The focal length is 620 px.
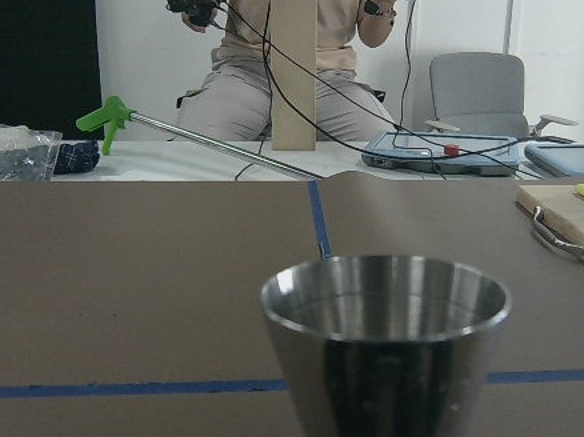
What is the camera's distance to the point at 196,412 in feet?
1.053

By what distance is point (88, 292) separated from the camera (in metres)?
0.450

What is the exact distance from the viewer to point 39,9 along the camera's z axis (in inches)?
90.86

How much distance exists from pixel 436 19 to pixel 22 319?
94.03 inches

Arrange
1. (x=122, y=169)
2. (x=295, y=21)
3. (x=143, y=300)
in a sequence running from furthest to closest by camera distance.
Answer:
1. (x=295, y=21)
2. (x=122, y=169)
3. (x=143, y=300)

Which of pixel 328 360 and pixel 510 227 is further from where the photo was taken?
pixel 510 227

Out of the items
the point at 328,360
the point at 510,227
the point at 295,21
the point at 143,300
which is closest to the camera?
the point at 328,360

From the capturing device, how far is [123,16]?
240.4 cm

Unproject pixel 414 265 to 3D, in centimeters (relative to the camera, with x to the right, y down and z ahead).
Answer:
(4.7, 1.8, 24.0)

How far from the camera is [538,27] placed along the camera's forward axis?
2523 millimetres

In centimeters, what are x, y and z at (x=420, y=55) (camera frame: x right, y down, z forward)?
(53.9, -68.5, 253.9)

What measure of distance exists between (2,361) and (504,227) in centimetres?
42.1

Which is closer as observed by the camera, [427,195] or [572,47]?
[427,195]

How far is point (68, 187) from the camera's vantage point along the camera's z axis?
27.47 inches

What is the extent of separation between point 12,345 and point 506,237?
0.394 m

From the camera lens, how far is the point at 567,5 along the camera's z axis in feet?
8.197

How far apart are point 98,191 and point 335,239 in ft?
0.940

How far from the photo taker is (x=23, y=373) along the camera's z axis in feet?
1.169

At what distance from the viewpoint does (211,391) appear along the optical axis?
338mm

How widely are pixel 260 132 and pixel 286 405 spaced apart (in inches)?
53.76

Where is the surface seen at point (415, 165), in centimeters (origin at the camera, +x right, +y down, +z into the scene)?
(23.1, -9.9, 114.5)

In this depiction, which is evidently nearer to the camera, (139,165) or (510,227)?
(510,227)

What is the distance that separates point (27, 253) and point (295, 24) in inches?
33.94
